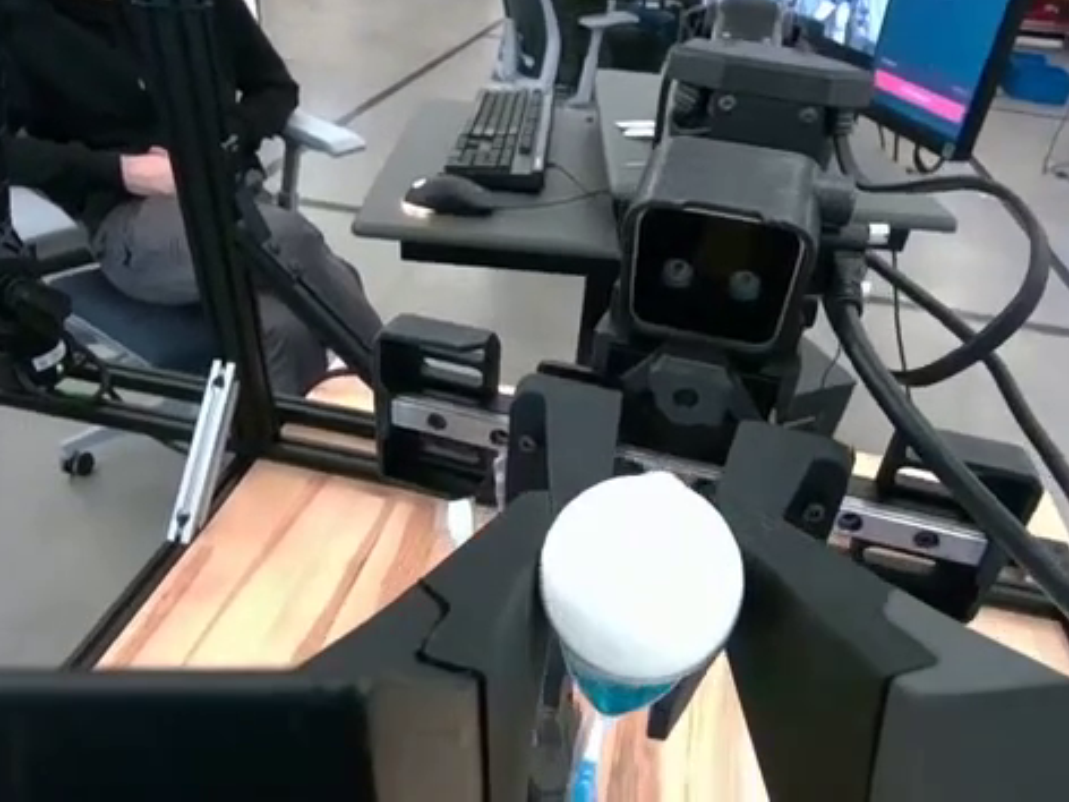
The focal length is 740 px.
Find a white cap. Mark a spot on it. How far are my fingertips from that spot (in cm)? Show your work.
Where the fingertips would meet: pixel (633, 521), depth ≈ 10.9 cm
White cap: pixel (639, 551), depth ≈ 8.0 cm
Ahead = object depth − fingertip depth = 8.0 − 10.9 = -2.9 cm
Right of the fingertips ≈ -0.2 cm
Down from the fingertips ≈ -0.2 cm
Straight-line distance = √(ahead² + right² + down²) = √((-2.9)² + (-0.2)² + (-0.2)²) = 2.9 cm
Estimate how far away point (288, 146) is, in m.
1.606
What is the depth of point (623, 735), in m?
0.507
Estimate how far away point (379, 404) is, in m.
0.222
